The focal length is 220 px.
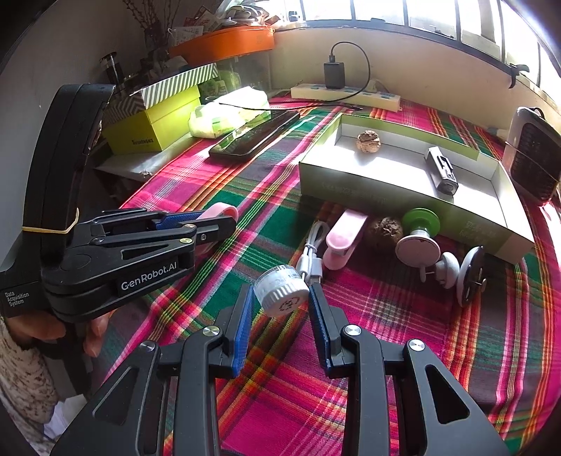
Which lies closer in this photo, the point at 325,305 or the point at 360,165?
the point at 325,305

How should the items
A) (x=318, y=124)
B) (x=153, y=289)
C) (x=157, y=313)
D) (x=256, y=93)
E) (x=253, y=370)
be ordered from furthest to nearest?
(x=256, y=93) > (x=318, y=124) > (x=157, y=313) > (x=253, y=370) > (x=153, y=289)

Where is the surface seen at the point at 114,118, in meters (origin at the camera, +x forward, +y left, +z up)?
(0.295, 0.336, 0.238)

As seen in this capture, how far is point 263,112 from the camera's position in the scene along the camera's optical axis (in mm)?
347

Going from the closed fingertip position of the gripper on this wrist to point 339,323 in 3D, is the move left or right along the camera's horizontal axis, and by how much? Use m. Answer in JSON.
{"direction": "right", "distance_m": 0.025}

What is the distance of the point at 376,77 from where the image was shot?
0.409m

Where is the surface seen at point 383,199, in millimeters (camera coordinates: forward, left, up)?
(158, -84, 29)

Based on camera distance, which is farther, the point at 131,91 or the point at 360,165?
the point at 131,91

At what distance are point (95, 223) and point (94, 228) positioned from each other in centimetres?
1.2

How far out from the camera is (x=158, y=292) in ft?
0.508

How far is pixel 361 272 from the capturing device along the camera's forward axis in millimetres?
145

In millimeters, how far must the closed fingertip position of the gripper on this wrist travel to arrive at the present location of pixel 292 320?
19

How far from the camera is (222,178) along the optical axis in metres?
0.246

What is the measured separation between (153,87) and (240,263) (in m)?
0.330

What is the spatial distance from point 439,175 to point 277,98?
0.444 metres

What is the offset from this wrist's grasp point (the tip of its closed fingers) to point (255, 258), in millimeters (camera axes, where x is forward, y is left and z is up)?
(37, 19, 18)

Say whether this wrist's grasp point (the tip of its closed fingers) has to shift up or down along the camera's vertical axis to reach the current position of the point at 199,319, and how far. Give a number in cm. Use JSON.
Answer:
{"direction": "down", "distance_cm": 2.3}

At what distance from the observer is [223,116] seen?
1.021ft

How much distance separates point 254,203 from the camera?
8.17 inches

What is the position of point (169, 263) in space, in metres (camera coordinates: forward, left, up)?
(0.099, 0.056, -0.014)

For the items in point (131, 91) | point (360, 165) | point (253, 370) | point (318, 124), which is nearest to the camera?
point (253, 370)

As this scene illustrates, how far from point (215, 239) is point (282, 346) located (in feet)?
0.287

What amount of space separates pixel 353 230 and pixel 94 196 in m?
1.088

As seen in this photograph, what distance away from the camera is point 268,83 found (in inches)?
20.70

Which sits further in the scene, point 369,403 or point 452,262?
point 452,262

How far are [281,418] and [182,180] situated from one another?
28.1 centimetres

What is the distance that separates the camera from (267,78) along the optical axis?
51.0cm
